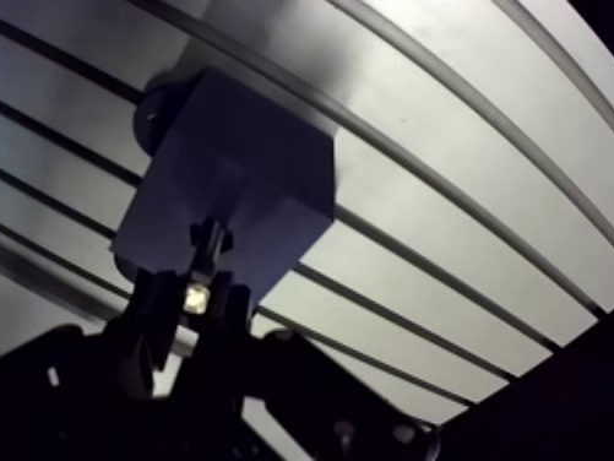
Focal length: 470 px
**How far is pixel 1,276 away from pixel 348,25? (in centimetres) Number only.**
29.7

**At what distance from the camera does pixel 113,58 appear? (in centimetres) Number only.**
21.6

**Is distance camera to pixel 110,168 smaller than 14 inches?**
Yep.

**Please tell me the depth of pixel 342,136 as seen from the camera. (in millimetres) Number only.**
242

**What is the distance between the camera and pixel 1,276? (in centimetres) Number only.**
29.9

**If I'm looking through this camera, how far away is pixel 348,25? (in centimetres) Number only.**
20.4

